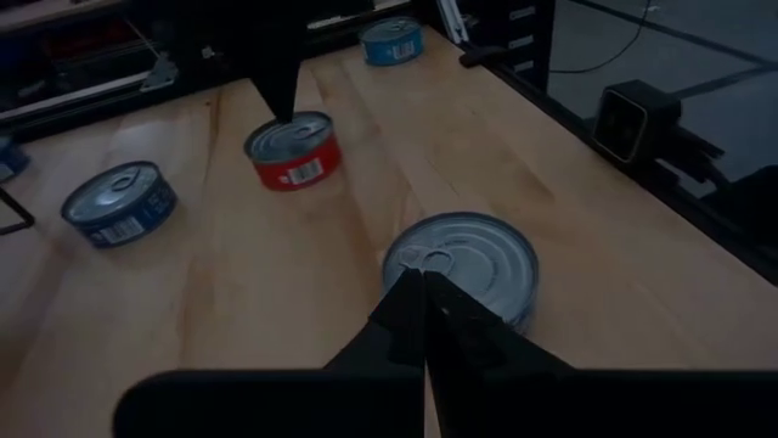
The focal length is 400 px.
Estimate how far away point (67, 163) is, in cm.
48.6
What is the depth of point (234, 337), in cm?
25.1
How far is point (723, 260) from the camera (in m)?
0.227
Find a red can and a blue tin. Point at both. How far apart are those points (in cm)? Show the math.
Red can: pixel (293, 151), depth ≈ 34.1 cm
Blue tin: pixel (119, 206), depth ≈ 33.1 cm
Gap across the image ≈ 15.3 cm
Depth gap = 34.1 - 33.1 = 1.0 cm
Total distance = √(gap across the image² + depth gap²) = √(15.3² + 1.0²) = 15.3 cm
